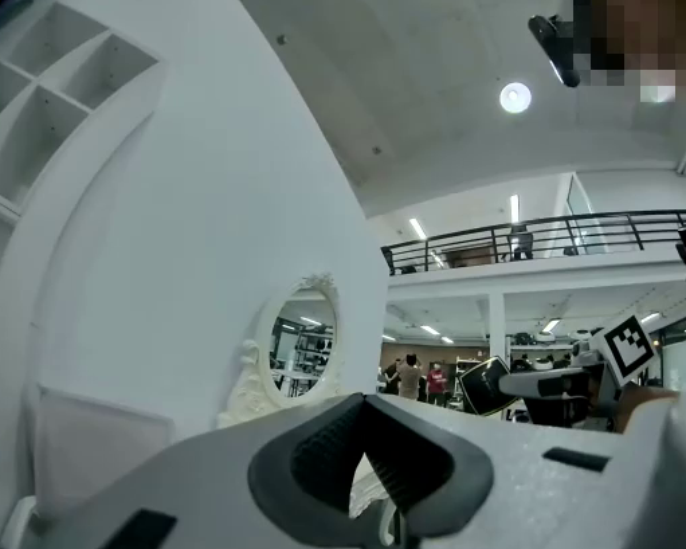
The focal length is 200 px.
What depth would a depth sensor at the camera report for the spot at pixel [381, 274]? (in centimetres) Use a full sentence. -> The depth at the spot at pixel [381, 274] is 177 cm.
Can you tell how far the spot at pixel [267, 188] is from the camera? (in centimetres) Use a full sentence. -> The spot at pixel [267, 188] sits 97 cm from the camera.
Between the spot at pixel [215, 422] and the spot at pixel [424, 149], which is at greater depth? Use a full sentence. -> When the spot at pixel [215, 422] and the spot at pixel [424, 149] are compared by camera distance, the farther is the spot at pixel [424, 149].
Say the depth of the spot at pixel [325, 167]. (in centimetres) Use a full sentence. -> From the look of it, the spot at pixel [325, 167] is 134 cm from the camera.
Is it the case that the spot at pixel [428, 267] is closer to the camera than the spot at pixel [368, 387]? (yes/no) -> No
